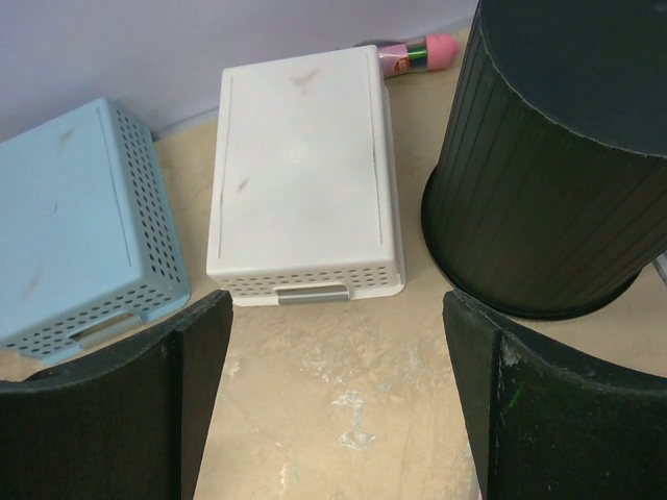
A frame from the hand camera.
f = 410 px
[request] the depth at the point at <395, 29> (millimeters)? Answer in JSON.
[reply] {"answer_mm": 572}
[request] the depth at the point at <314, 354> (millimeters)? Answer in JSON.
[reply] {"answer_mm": 449}
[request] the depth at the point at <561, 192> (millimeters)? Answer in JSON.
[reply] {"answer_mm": 229}
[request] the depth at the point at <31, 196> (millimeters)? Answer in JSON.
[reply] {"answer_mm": 481}
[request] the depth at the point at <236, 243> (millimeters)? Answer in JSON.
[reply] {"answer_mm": 414}
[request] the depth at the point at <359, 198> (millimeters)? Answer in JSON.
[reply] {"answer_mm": 408}
